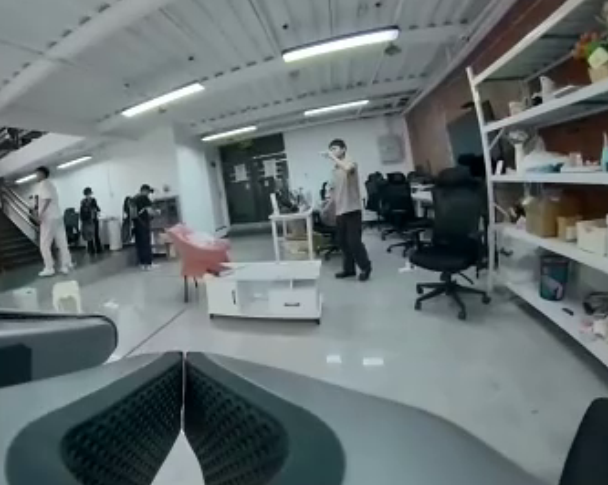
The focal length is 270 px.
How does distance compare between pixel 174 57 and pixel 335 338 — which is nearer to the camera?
pixel 335 338

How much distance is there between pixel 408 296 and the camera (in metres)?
2.889

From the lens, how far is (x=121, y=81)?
2.697m

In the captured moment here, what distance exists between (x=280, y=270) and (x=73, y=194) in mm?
5305

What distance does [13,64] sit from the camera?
140.0 cm

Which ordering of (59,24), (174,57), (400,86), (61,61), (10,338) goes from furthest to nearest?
(400,86)
(174,57)
(61,61)
(59,24)
(10,338)

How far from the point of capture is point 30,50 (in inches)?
53.48

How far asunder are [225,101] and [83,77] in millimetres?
2737

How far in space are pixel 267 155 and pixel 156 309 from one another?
3947 mm

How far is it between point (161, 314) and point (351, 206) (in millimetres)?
2443

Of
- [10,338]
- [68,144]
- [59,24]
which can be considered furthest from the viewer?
[68,144]

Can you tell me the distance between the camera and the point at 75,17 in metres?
1.333

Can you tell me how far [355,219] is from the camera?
11.167 ft

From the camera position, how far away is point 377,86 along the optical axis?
5.242 meters

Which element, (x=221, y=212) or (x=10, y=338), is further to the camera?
(x=221, y=212)

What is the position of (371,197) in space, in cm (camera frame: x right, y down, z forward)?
(150.6, -95.9, 640.1)

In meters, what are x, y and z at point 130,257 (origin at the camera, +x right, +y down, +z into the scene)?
(-3.452, 0.372, 4.837)

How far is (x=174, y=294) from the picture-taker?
314.1 centimetres

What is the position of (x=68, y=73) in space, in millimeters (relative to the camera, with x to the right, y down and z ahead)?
(-2546, -2036, 2045)

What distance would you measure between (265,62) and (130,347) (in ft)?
12.481

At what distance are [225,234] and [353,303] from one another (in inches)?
143.56

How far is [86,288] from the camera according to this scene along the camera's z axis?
323.1 cm
